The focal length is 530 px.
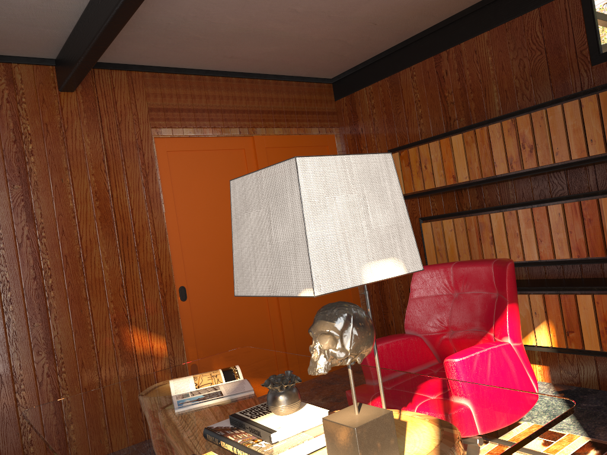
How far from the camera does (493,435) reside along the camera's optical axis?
1333mm

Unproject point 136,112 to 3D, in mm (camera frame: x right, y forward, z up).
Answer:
(-1178, 3698, 811)

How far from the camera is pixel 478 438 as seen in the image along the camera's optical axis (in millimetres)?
1329

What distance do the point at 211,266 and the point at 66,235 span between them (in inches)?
41.9

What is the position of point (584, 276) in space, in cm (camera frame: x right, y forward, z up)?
(171, 320, -30)

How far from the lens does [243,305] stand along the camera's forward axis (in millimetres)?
4109

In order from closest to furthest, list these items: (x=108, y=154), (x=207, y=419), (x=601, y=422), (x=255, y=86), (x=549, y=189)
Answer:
(x=207, y=419)
(x=601, y=422)
(x=549, y=189)
(x=108, y=154)
(x=255, y=86)

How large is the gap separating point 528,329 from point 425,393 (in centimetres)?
175

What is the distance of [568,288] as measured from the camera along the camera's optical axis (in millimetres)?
2988

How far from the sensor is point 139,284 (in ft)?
11.8

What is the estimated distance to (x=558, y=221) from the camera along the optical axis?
2966 mm

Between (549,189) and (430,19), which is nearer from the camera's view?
(549,189)

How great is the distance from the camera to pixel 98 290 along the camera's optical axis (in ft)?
11.2

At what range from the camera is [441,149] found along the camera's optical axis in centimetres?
355

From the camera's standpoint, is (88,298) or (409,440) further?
(88,298)

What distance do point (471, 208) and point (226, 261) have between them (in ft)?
6.14

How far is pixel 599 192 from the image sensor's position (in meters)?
2.79

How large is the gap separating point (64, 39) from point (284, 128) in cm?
185

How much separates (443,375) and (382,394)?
4.15 ft

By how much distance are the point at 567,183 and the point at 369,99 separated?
1.83 m

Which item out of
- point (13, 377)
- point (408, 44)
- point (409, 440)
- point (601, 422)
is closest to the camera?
point (409, 440)

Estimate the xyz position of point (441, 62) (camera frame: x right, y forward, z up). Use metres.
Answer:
(1.01, 3.85, 1.21)

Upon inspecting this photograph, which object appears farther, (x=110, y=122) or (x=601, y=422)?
(x=110, y=122)
